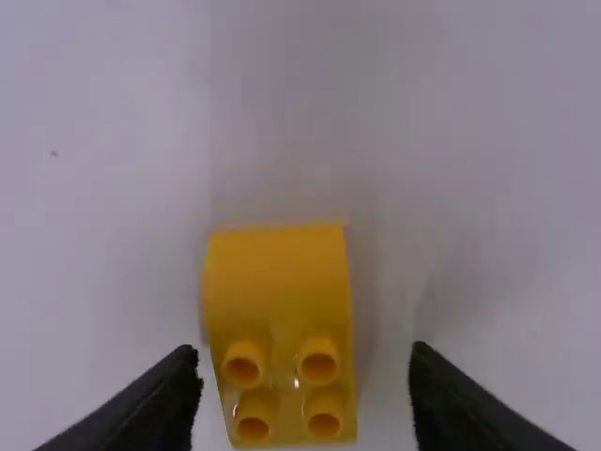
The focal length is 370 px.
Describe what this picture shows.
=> A yellow toy building block with a curved part and four hollow studs lies on a pale surface, with two dark gripper fingers at the bottom edge of the view.
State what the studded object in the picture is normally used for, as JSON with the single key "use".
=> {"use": "building toy structures by connecting it with other bricks"}
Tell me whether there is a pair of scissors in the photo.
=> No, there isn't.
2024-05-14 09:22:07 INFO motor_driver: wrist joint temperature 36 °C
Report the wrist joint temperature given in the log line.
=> The wrist joint temperature is 36 °C.
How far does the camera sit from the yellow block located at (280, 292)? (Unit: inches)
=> Approximately 3 inches.
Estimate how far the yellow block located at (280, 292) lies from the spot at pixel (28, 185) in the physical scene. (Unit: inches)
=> Approximately 3 inches.
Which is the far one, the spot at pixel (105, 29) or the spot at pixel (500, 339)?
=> The spot at pixel (500, 339).
